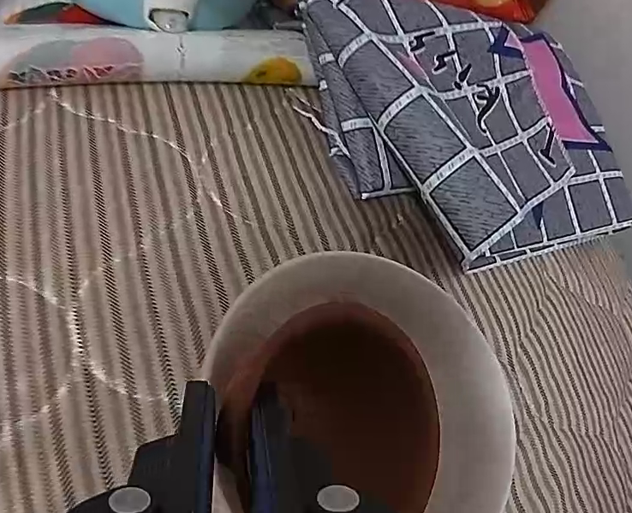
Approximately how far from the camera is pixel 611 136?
0.513m

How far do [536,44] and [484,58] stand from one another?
0.320 ft

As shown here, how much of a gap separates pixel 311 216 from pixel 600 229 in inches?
9.68

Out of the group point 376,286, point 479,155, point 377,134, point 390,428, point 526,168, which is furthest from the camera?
point 526,168

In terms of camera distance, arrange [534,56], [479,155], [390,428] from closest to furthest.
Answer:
[390,428], [479,155], [534,56]

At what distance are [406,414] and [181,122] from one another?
0.211 metres

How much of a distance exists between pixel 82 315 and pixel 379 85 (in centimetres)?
19.0

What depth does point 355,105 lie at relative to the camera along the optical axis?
29.2 cm

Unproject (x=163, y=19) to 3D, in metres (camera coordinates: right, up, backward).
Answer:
(-0.084, 0.139, -0.275)

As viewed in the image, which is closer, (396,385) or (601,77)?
(396,385)

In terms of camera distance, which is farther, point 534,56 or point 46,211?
point 534,56

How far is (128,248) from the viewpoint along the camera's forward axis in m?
0.227

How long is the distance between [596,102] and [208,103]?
0.454 metres

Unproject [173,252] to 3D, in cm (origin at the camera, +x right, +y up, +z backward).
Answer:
(-6.5, 0.2, -23.5)

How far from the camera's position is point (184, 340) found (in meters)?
0.213

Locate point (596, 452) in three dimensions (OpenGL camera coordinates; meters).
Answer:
(0.182, -0.120, -0.282)

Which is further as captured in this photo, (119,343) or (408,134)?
(408,134)

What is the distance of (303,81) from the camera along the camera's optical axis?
1.067 feet

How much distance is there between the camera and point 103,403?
18.6cm

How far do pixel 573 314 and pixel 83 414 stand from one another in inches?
12.24

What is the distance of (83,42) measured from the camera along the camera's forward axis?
247 mm

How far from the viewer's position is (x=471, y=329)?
203mm

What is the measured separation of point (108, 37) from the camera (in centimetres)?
25.5
